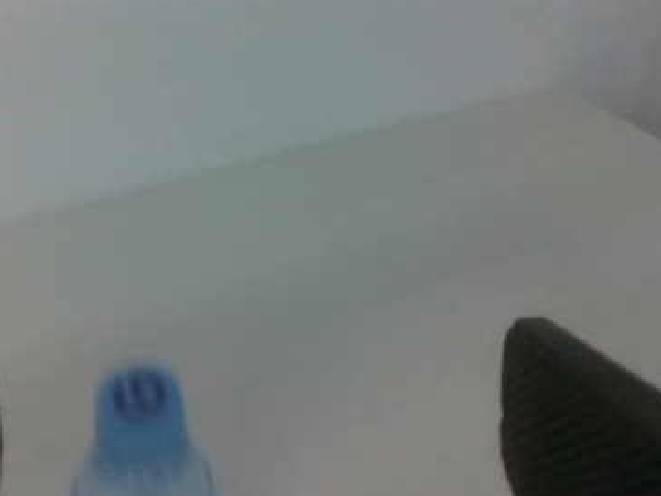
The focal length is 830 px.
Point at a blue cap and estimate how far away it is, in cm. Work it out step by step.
Position in the image: (140, 394)
Edge pixels: (96, 419), (181, 407)
Size in pixels = sqrt((181 - 96)**2 + (419 - 407)**2) = 86 px
True size ~ 3.1 cm
Distance from the camera = focal length * true size / size in pixels = 830 * 3.1 / 86 = 29.9 cm
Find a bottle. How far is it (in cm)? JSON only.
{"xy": [143, 469], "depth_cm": 29.4}
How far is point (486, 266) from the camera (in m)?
0.649
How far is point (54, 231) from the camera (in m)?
0.676
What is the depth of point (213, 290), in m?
0.622
